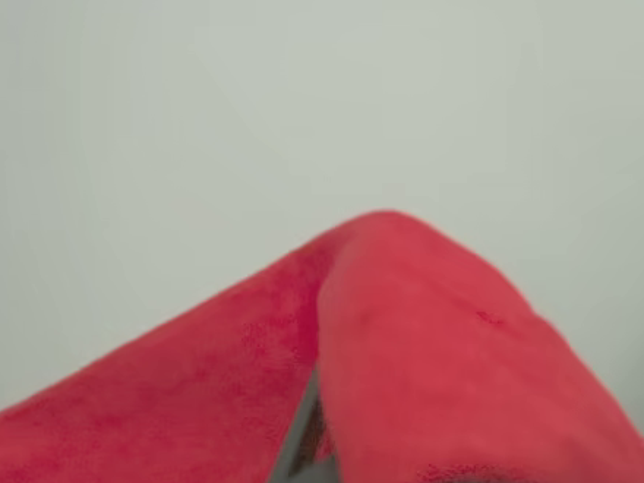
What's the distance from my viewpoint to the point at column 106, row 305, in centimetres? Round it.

about 57 centimetres

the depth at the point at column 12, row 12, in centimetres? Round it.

about 49 centimetres

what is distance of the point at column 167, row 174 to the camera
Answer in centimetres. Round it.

about 55 centimetres

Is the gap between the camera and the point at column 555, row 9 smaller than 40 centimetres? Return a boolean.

false

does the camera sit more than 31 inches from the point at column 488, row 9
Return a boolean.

false

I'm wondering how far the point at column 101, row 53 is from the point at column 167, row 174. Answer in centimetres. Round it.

about 10 centimetres

